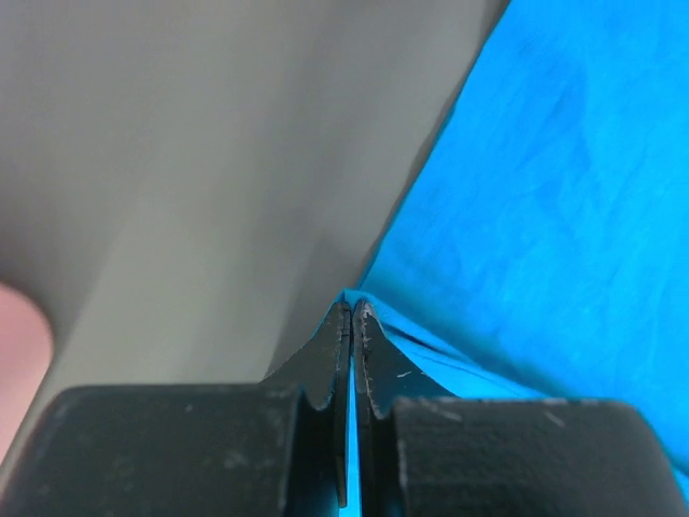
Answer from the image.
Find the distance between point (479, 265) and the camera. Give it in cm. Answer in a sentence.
Point (479, 265) lies at roughly 18.1 centimetres from the camera.
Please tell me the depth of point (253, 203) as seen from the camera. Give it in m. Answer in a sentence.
Seen from the camera, point (253, 203) lies at a depth of 0.170 metres.
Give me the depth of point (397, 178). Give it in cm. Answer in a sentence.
Point (397, 178) appears at a camera distance of 17.4 centimetres.
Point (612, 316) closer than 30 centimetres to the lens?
yep
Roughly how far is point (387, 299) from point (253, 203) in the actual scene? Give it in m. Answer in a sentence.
The direct distance between point (387, 299) and point (253, 203) works out to 0.069 metres.
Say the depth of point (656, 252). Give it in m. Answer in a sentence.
The depth of point (656, 252) is 0.190 metres.
